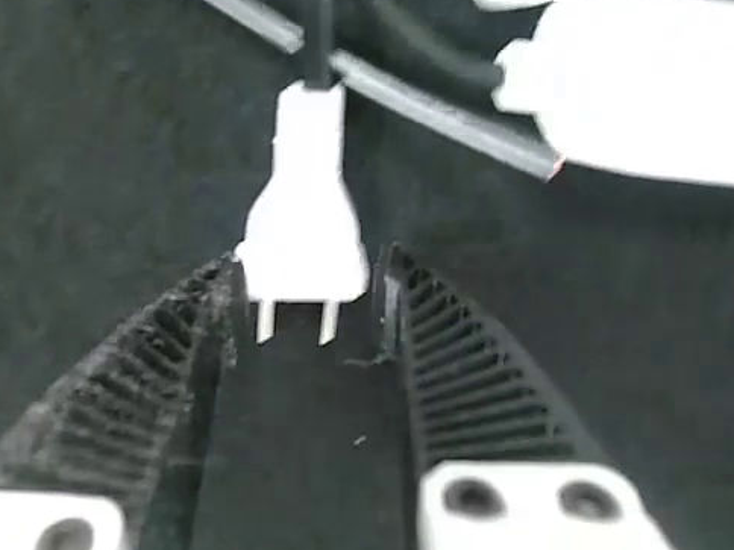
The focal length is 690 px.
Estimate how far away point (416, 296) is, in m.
0.115
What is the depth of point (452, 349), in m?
0.101
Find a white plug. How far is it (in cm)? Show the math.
Location: (299, 252)
Opposite edges: (248, 221), (352, 207)
Apparent size = √((352 - 248)² + (221 - 207)²) = 105 px
Actual size ≈ 1.9 cm
Distance from the camera = focal length · actual size / apparent size = 690 · 1.9 / 105 = 12.5 cm
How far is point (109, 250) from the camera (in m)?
0.140
